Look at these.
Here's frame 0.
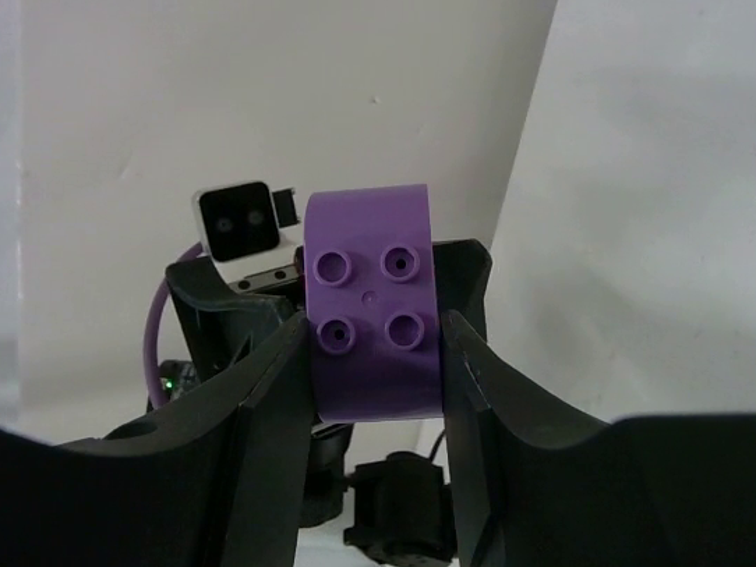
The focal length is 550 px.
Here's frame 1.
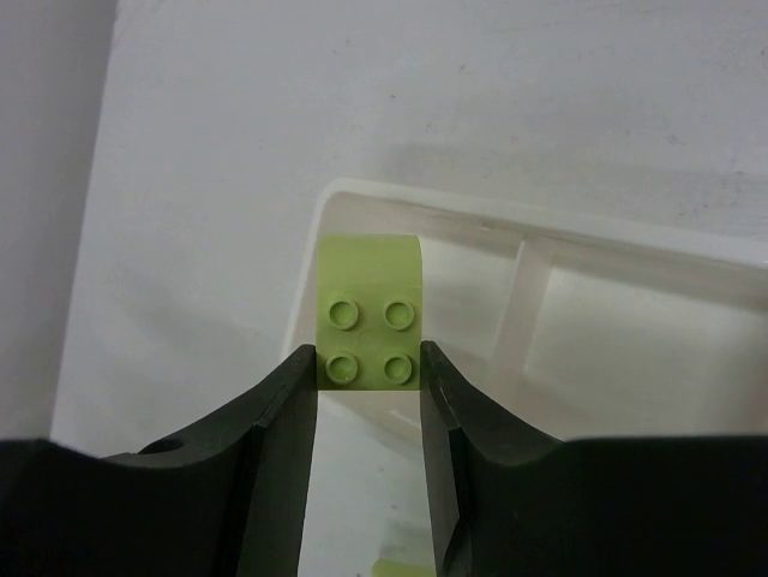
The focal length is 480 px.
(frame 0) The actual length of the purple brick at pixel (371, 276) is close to 6 cm.
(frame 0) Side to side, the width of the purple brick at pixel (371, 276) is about 3 cm.
